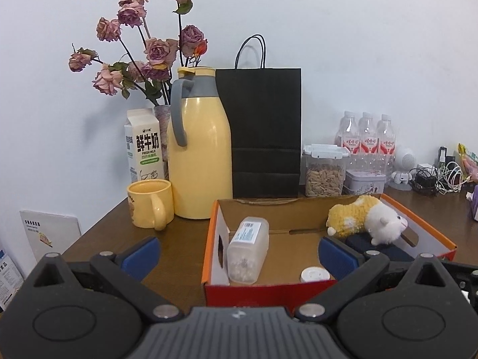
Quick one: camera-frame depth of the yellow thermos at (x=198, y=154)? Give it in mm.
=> Around 480 millimeters.
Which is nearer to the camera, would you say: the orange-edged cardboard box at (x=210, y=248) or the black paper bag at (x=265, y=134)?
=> The orange-edged cardboard box sits closer.
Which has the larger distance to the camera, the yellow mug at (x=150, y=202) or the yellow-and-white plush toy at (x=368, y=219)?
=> Looks like the yellow mug.
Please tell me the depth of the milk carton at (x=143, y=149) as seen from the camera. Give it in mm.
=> It's about 560 millimeters away.
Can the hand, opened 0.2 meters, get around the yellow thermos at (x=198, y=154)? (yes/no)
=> yes
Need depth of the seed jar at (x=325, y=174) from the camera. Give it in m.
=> 0.599 meters from the camera.
